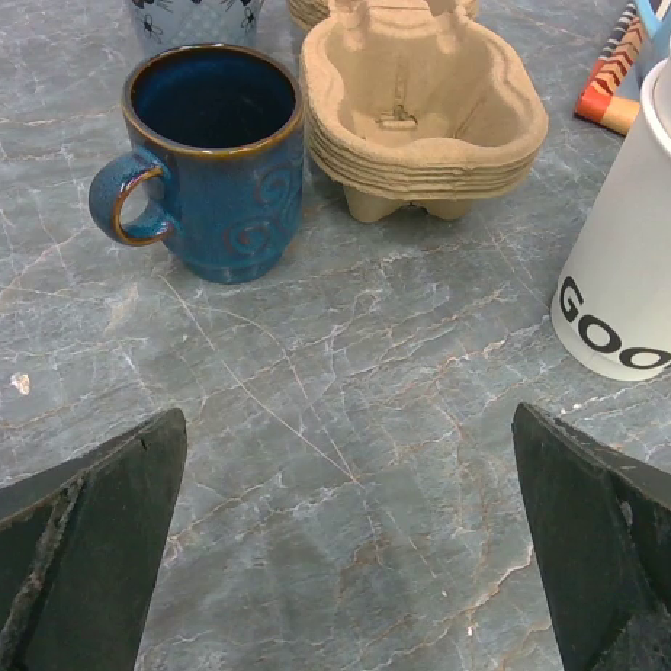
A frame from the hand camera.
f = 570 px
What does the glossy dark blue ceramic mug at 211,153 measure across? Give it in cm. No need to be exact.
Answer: 7cm.
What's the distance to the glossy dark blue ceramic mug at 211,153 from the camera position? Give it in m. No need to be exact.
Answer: 0.19m.
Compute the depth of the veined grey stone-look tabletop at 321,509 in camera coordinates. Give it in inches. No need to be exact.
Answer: 8in.
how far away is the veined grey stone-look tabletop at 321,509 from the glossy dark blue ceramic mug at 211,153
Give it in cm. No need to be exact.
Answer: 13cm.
